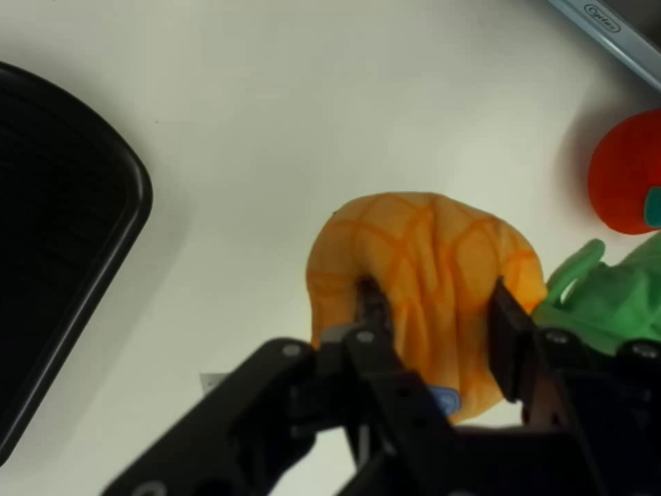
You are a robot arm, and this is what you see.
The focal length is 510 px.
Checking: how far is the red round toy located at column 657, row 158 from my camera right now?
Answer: 295 mm
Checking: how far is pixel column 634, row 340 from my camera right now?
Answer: 123 mm
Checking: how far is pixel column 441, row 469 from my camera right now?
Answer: 75 mm
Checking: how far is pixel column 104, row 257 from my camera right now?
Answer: 317 mm
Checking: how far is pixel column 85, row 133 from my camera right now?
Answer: 300 mm
